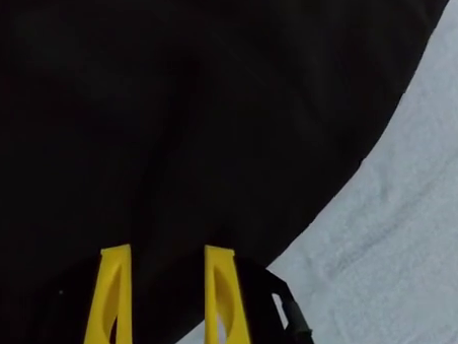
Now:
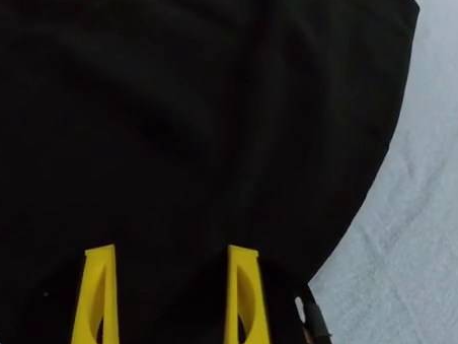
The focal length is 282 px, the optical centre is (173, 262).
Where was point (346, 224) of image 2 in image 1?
[290, 244]
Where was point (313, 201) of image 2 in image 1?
[257, 219]
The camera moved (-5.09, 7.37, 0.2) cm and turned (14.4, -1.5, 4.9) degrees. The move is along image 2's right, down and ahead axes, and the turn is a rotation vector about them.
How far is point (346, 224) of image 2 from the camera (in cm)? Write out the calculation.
Match in image 1: (290, 244)
Lens distortion: too large to triangulate
Depth by eye ≈ 24.6 cm
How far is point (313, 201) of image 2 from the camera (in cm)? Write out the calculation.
Match in image 1: (257, 219)
Lens distortion: too large to triangulate
Depth by eye ≈ 24.2 cm
